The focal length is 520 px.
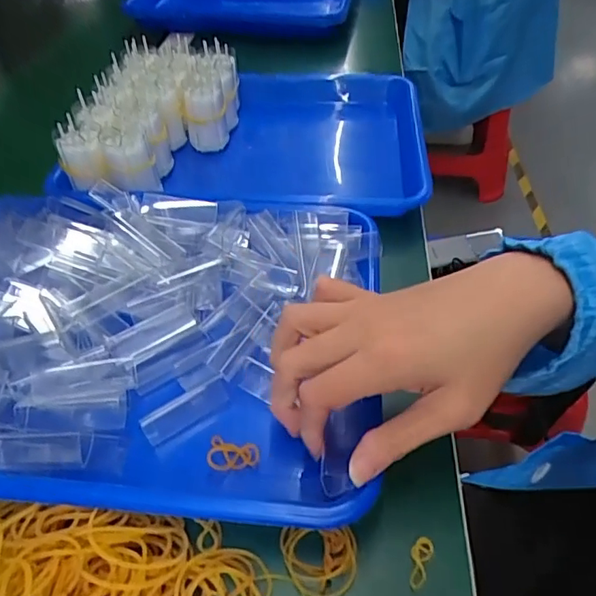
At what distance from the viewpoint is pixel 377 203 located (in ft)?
1.366

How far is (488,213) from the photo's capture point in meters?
1.696

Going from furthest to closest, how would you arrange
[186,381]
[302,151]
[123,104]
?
[302,151] → [123,104] → [186,381]

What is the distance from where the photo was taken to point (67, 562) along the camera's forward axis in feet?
0.758

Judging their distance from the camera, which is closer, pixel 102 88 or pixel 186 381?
pixel 186 381

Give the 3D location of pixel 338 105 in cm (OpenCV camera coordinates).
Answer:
(4.5, -21.2, 58.0)

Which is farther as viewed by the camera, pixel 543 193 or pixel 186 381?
pixel 543 193

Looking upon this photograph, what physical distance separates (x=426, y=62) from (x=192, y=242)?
114.4 centimetres

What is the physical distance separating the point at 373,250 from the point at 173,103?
250mm

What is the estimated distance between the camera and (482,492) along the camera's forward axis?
0.431 metres

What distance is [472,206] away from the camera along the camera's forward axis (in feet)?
5.502

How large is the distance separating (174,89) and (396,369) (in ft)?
1.194

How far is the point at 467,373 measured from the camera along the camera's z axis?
0.243m

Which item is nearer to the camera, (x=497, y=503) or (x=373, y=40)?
(x=497, y=503)

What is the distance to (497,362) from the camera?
244mm

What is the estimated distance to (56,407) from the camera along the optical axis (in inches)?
11.45

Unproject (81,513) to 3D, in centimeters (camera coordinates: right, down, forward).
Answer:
(-10.1, 10.1, 24.5)

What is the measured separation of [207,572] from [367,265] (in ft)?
0.715

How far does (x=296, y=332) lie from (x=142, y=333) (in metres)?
0.112

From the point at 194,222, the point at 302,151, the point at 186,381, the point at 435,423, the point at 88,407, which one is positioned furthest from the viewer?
the point at 302,151

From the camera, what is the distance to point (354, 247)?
1.235 feet

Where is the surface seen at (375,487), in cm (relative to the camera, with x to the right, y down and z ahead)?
(3.7, 9.0, 24.9)

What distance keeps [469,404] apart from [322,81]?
0.431m
